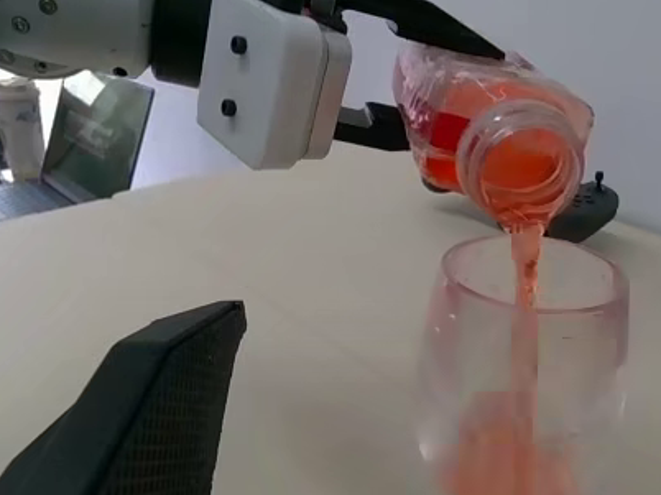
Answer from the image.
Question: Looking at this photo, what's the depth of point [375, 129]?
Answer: It's about 27.7 cm away.

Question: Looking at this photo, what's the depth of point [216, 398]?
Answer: It's about 9.1 cm away.

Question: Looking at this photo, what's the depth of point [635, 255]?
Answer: It's about 59.7 cm away.

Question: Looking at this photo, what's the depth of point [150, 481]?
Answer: It's about 6.9 cm away.

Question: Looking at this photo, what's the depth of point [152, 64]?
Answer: It's about 26.3 cm away.

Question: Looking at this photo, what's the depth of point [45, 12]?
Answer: It's about 24.5 cm away.

